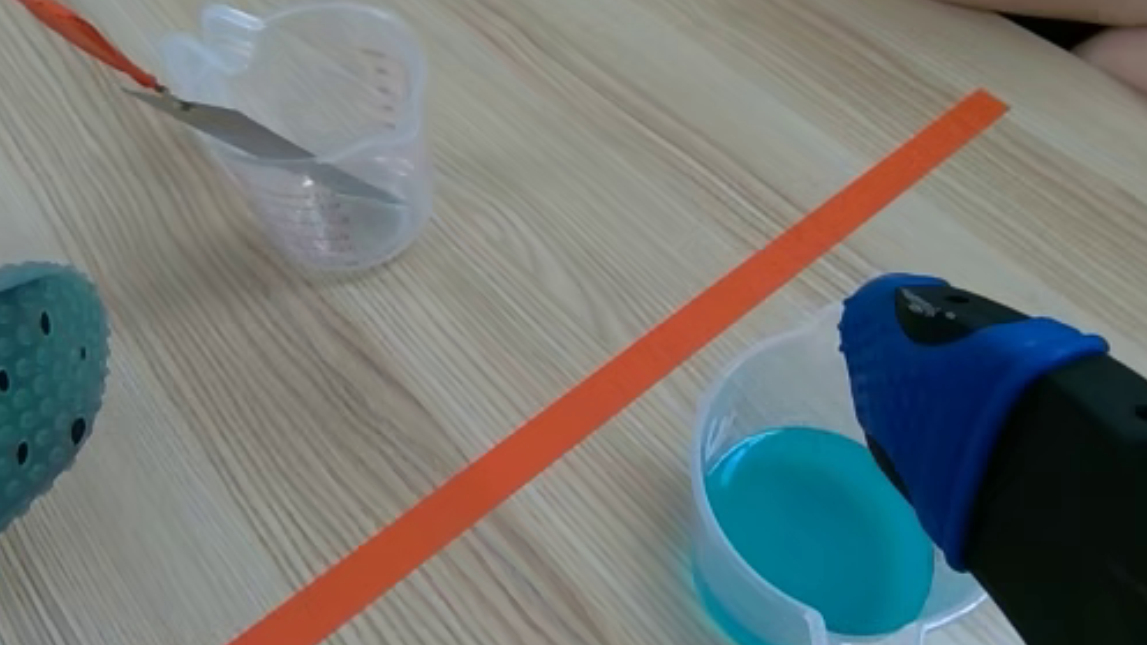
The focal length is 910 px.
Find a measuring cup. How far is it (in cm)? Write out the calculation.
Position in the image: (329, 72)
Edges: (293, 6), (299, 262)
Size in pixels = √((299 - 293)² + (262 - 6)²) = 256 px
Physical size ≈ 10.8 cm
Distance = focal length × physical size / size in pixels = 910 × 10.8 / 256 = 38.4 cm
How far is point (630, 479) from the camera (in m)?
0.345
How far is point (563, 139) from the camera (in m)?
0.456
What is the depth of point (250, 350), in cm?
38.2
